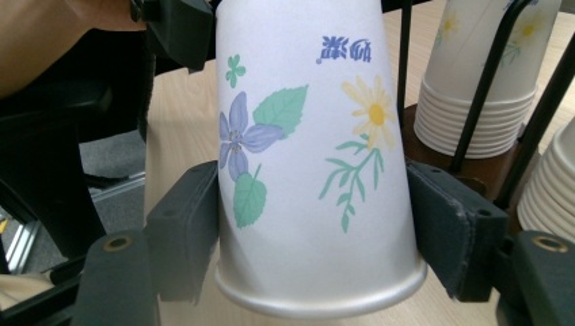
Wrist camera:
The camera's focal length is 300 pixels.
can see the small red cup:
false
flowered white paper cup (x, y):
(308, 156)
